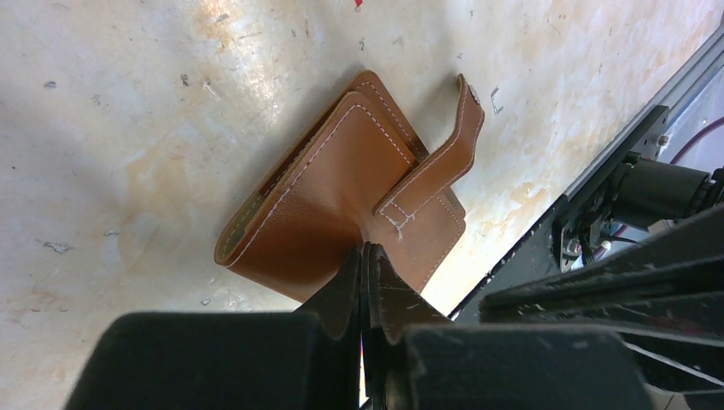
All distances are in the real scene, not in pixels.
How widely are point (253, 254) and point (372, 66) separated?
0.259 ft

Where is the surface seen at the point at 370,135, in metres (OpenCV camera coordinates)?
(0.001, -0.024, 0.129)

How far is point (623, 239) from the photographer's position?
36.0cm

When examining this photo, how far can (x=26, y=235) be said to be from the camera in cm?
8.9

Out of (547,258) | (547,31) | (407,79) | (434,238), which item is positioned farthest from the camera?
(547,258)

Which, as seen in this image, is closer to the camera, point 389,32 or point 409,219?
point 389,32

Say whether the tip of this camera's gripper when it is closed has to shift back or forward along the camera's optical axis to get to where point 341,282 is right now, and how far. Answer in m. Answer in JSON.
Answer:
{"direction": "back", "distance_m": 0.048}

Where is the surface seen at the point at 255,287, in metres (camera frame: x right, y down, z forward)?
(-0.042, 0.031, 0.139)

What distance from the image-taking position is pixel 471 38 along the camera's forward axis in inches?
6.46

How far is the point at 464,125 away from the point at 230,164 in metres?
0.090

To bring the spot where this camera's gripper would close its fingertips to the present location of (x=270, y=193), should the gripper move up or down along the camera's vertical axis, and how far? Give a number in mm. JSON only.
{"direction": "up", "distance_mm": 23}

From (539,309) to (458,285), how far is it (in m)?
0.110

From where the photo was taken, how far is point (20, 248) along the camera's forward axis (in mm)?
89

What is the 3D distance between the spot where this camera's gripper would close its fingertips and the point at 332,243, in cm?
2.0

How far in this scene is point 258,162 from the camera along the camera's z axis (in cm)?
12.1

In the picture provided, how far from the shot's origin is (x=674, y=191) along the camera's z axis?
0.299 meters

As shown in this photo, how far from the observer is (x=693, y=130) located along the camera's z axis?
0.493 metres

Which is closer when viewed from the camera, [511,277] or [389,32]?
[389,32]

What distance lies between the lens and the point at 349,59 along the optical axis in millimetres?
129

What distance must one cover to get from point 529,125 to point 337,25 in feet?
0.493

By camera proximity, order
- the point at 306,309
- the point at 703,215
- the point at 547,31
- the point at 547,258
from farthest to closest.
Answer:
1. the point at 547,258
2. the point at 547,31
3. the point at 703,215
4. the point at 306,309

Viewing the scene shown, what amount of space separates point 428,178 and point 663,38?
12.55 inches

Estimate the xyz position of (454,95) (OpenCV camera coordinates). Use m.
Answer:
(0.040, -0.051, 0.171)

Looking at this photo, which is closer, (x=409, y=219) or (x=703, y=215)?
(x=703, y=215)

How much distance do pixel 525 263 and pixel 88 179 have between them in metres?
0.285

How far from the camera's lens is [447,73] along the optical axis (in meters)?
0.162

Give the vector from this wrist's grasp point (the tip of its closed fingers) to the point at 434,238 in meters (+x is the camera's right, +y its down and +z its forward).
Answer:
(0.032, -0.003, 0.026)
